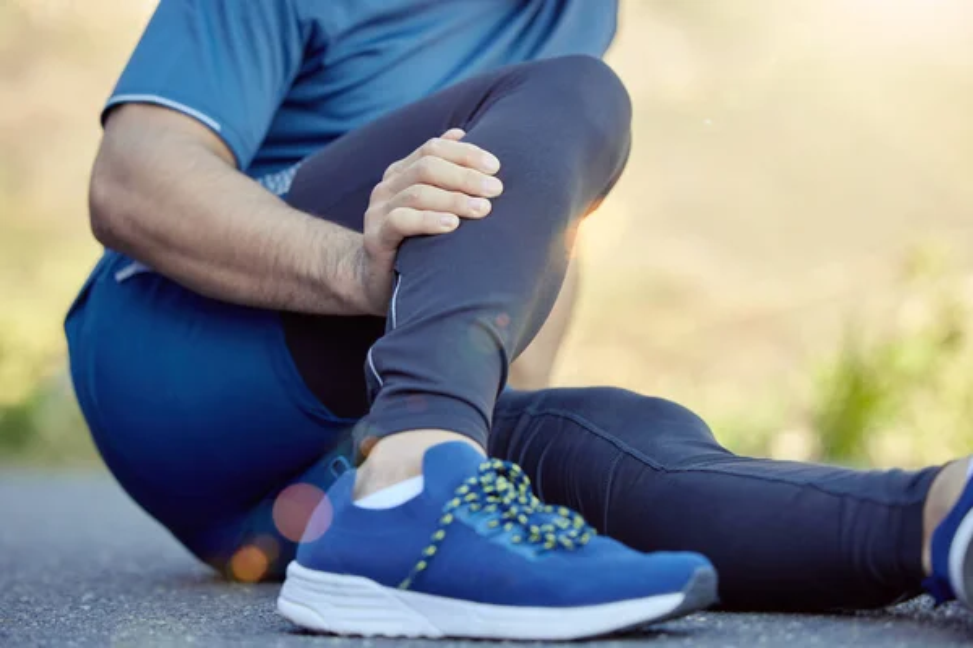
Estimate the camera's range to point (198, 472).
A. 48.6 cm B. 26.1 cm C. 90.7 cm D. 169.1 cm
D.
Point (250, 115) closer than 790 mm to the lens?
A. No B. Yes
A.
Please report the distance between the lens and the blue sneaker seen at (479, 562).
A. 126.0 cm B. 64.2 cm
A.
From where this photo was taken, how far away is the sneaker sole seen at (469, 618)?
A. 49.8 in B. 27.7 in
A.
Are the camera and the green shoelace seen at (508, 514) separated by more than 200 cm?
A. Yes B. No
B.
